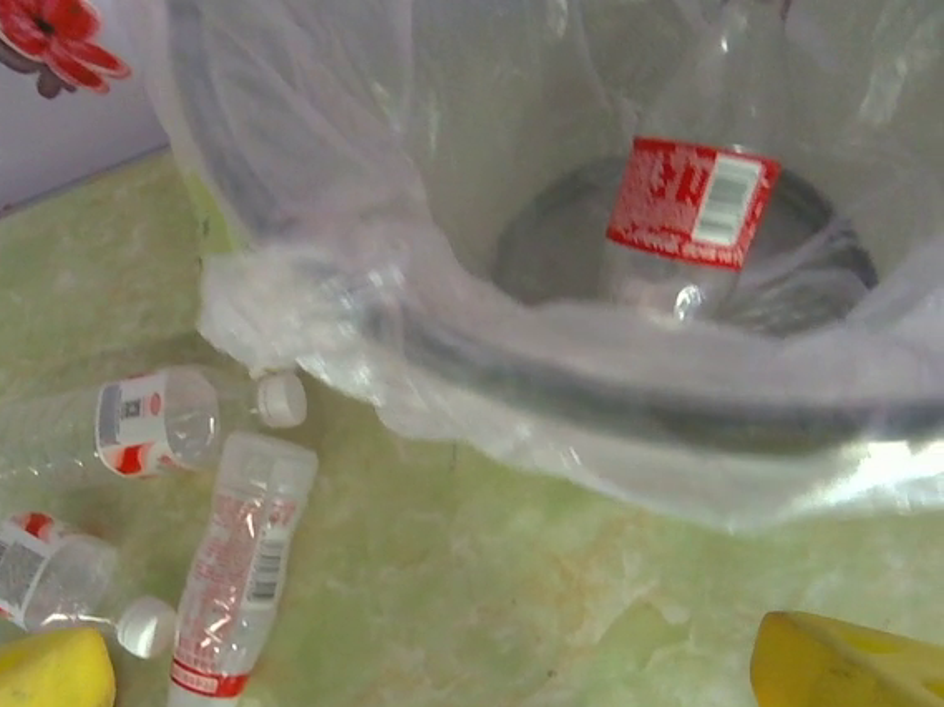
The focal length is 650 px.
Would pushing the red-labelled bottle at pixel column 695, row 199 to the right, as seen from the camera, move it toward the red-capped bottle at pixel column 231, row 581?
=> no
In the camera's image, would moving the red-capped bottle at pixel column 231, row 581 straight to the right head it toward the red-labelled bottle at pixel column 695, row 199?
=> yes
